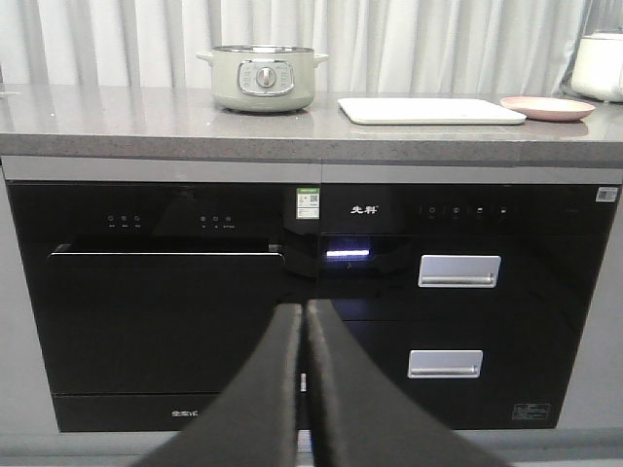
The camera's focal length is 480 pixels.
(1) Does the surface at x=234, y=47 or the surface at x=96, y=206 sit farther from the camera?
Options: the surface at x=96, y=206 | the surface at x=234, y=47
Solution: the surface at x=234, y=47
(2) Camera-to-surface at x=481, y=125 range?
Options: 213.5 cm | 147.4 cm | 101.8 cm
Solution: 101.8 cm
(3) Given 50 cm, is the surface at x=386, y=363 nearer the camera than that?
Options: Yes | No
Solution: No
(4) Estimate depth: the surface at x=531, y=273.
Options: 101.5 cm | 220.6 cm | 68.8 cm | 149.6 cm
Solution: 101.5 cm
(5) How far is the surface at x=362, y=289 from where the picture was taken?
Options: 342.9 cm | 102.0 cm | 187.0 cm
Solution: 102.0 cm
